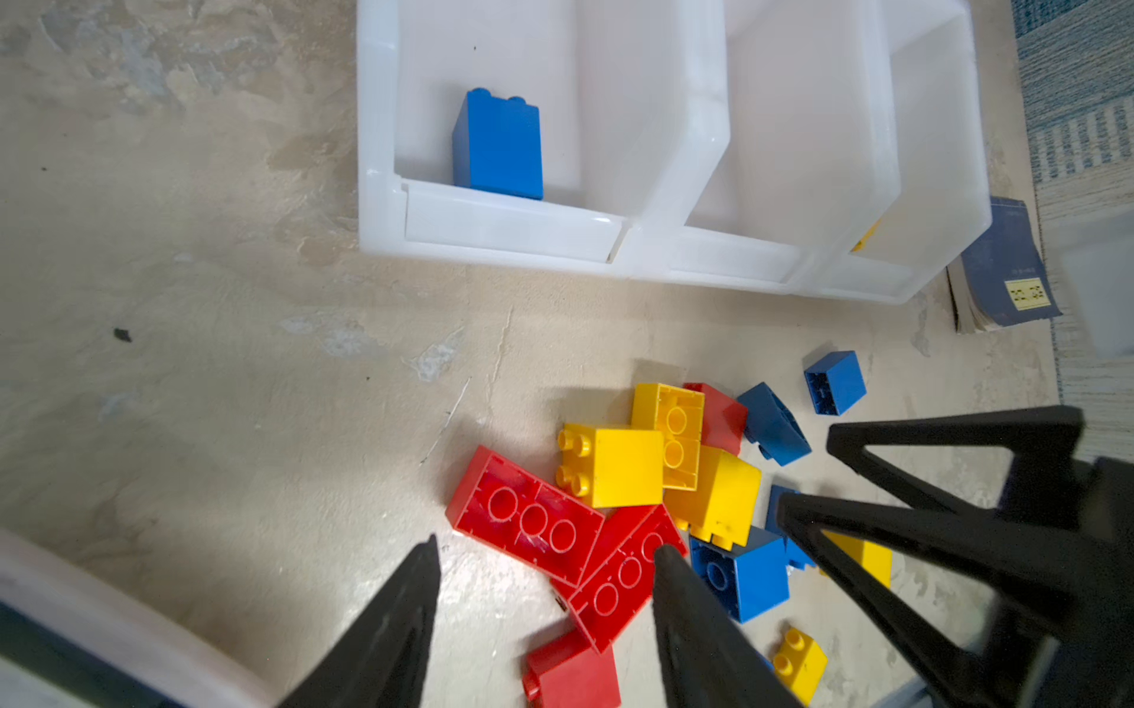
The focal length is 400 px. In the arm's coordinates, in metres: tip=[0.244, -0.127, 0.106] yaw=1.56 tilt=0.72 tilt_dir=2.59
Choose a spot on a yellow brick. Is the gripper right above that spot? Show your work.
Yellow brick: pixel (612, 458)
Spot straight below the gripper: (465, 500)
Error right in the image ≈ 0.064 m
Error up in the image ≈ 0.014 m
Image right, in the arm's axes = (cos(yaw), sin(yaw)) = (cos(1.56), sin(1.56)) = (0.011, 1.000)
Image up, in the arm's axes = (-sin(yaw), cos(yaw)) = (-1.000, 0.011)
Move = error right × image right + error up × image up = 0.064 × (0.011, 1.000) + 0.014 × (-1.000, 0.011) = (-0.013, 0.064) m
Goal = tip + move = (0.244, -0.127) + (-0.013, 0.064) = (0.231, -0.063) m
Length of the move = √((-0.013)² + 0.064²) = 0.065 m
Lined up (within 0.02 m)? 0.065 ≥ 0.02, so no
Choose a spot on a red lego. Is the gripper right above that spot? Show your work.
Red lego: pixel (510, 510)
Spot straight below the gripper: (465, 500)
Error right in the image ≈ 0.019 m
Error up in the image ≈ -0.005 m
Image right, in the arm's axes = (cos(yaw), sin(yaw)) = (cos(1.56), sin(1.56)) = (0.011, 1.000)
Image up, in the arm's axes = (-sin(yaw), cos(yaw)) = (-1.000, 0.011)
Move = error right × image right + error up × image up = 0.019 × (0.011, 1.000) + (-0.005) × (-1.000, 0.011) = (0.005, 0.019) m
Goal = tip + move = (0.244, -0.127) + (0.005, 0.019) = (0.249, -0.108) m
Length of the move = √(0.005² + 0.019²) = 0.01965 m
Lined up (within 0.02 m)? 0.01965 < 0.02, so yes
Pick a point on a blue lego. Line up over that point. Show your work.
Blue lego: pixel (836, 384)
Spot straight below the gripper: (465, 500)
Error right in the image ≈ 0.260 m
Error up in the image ≈ 0.047 m
Image right, in the arm's axes = (cos(yaw), sin(yaw)) = (cos(1.56), sin(1.56)) = (0.011, 1.000)
Image up, in the arm's axes = (-sin(yaw), cos(yaw)) = (-1.000, 0.011)
Move = error right × image right + error up × image up = 0.260 × (0.011, 1.000) + 0.047 × (-1.000, 0.011) = (-0.044, 0.261) m
Goal = tip + move = (0.244, -0.127) + (-0.044, 0.261) = (0.200, 0.134) m
Length of the move = √((-0.044)² + 0.261²) = 0.265 m
Lined up before moving (within 0.02 m)? 0.265 ≥ 0.02, so no
